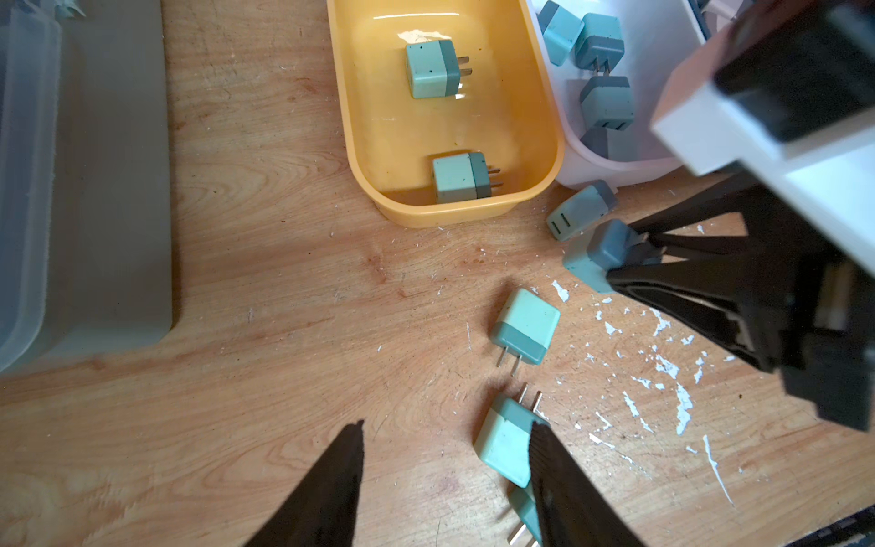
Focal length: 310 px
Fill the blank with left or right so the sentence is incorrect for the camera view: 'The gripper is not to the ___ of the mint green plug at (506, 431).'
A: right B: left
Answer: B
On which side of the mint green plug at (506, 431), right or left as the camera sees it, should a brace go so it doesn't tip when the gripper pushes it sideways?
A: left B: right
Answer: B
